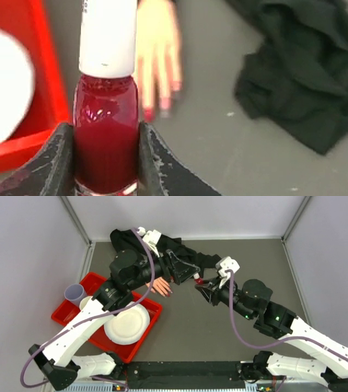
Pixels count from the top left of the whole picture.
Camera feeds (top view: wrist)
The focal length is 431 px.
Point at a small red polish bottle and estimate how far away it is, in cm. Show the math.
Position in the image: (106, 125)
Edges: (79, 64), (134, 64)
Size in pixels = 134 - 79 = 55 px
Physical size ≈ 1.6 cm
Depth = focal length * physical size / size in pixels = 431 * 1.6 / 55 = 12.5 cm
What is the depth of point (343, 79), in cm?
50.6
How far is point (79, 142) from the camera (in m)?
0.122
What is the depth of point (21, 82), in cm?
53.3
